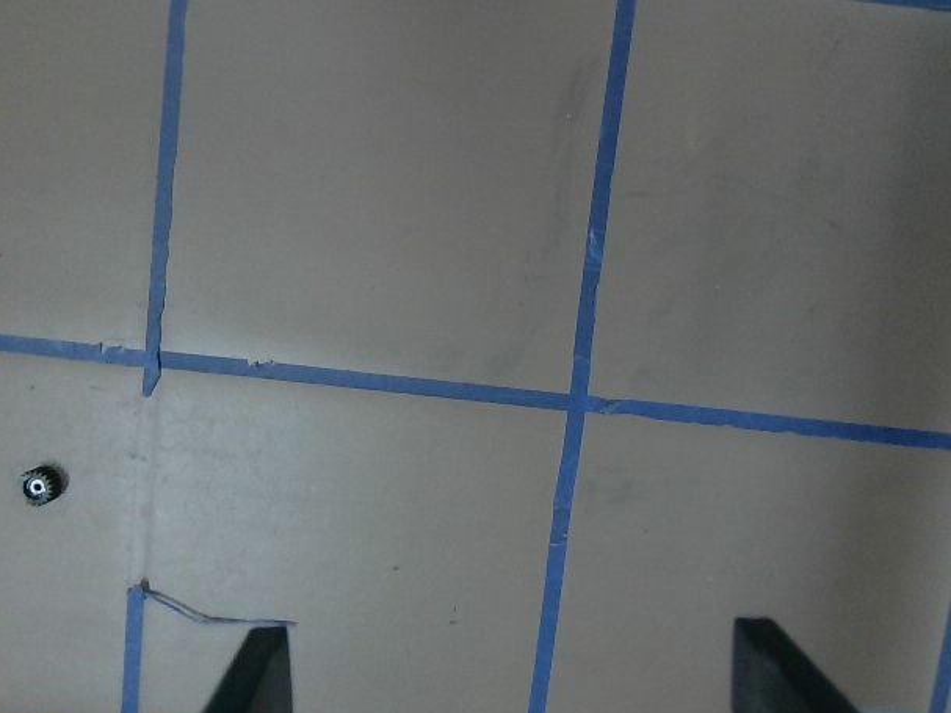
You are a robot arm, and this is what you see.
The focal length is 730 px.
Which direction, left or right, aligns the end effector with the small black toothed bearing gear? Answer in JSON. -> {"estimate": "left"}
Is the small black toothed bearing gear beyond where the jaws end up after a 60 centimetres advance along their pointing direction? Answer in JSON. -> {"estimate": false}
